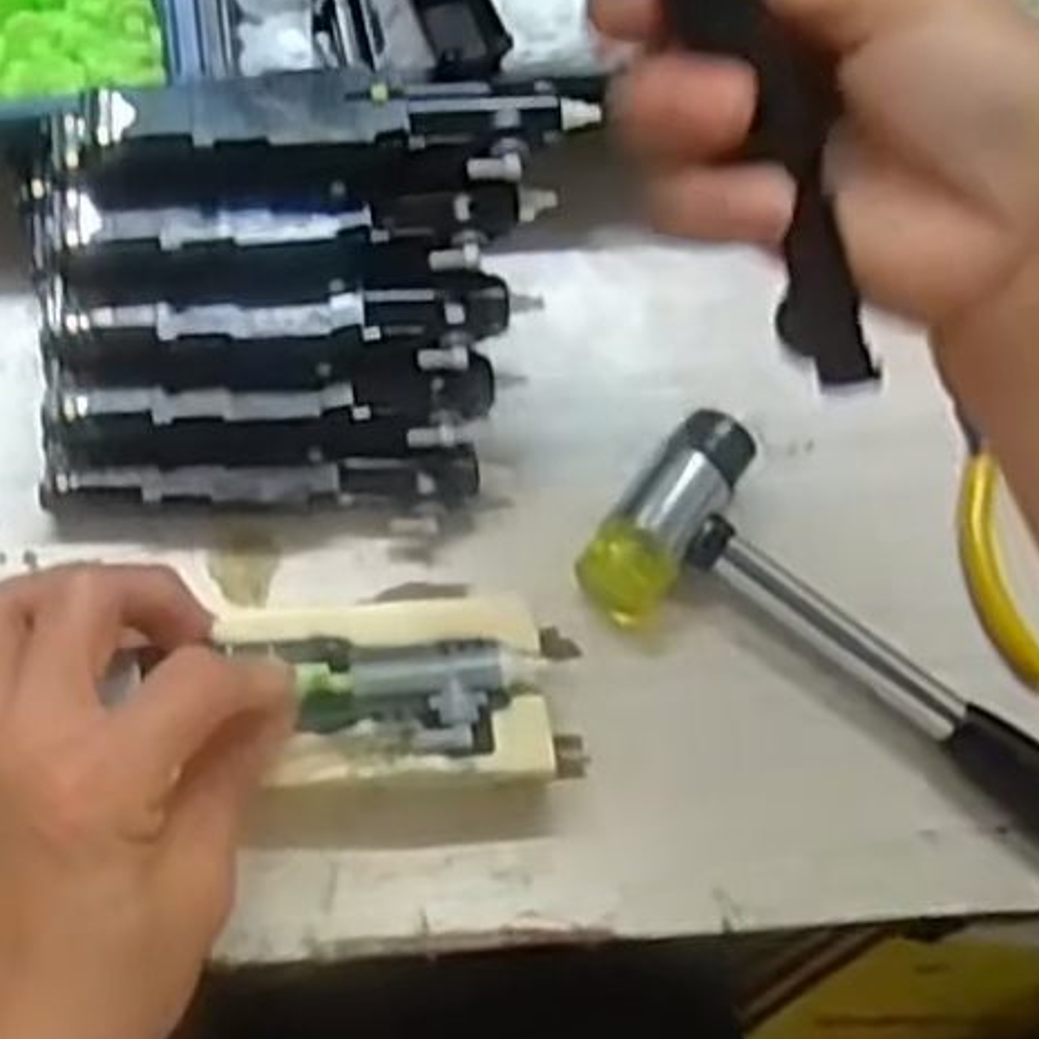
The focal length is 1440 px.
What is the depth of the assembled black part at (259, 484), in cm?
40.3
